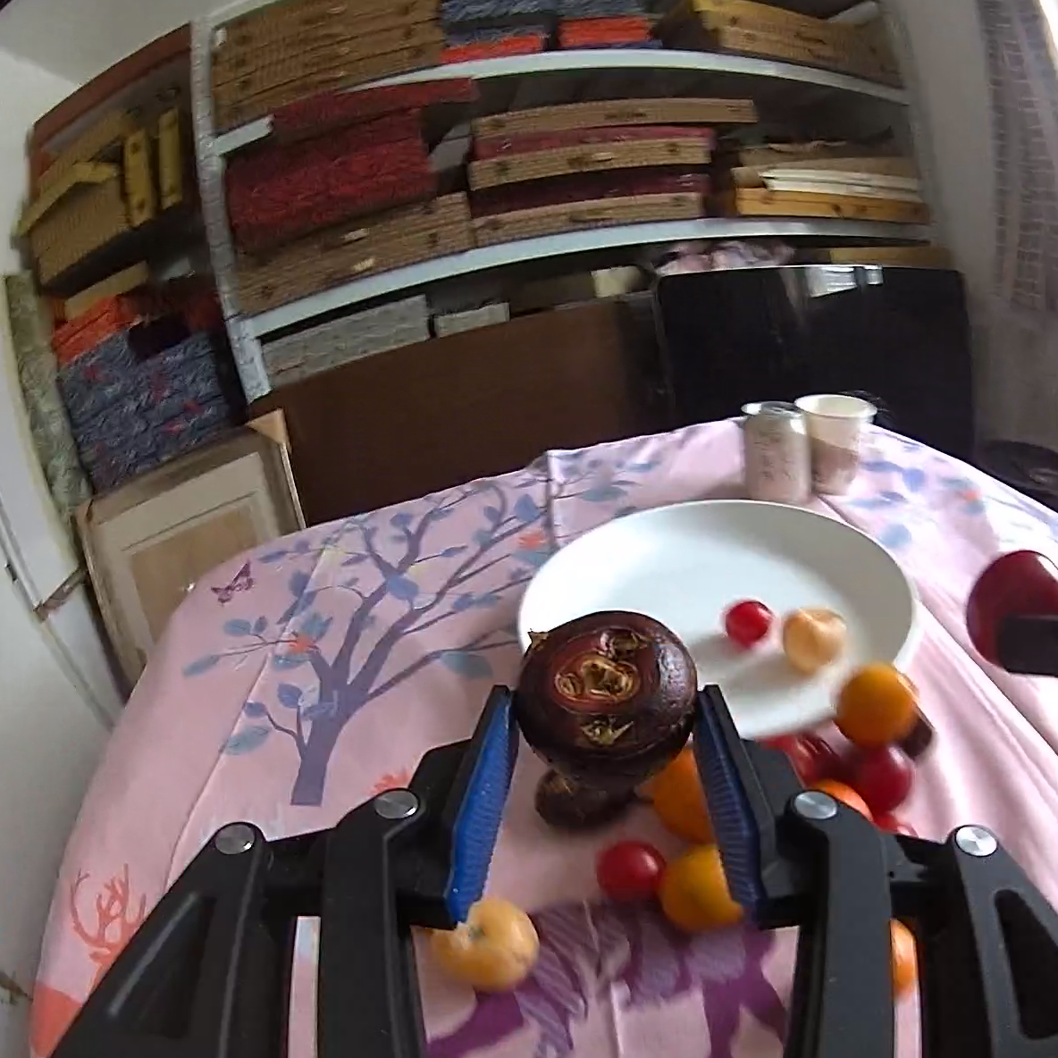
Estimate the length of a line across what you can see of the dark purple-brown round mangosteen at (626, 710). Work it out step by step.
Real span ≈ 3.6 cm
Edges: (522, 732), (696, 696)
Span in pixels = √((696 − 522)² + (732 − 696)²) = 178 px
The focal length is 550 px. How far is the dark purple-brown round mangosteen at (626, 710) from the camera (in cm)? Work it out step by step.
Depth = focal length × real span ÷ span in pixels = 550 × 3.6 ÷ 178 = 11.1 cm
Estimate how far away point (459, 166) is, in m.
1.052
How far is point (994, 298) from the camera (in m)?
1.117
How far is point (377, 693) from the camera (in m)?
0.347
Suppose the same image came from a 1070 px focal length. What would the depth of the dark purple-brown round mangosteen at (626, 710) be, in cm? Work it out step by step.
Depth = focal length × real span ÷ span in pixels = 1070 × 3.6 ÷ 178 = 21.6 cm
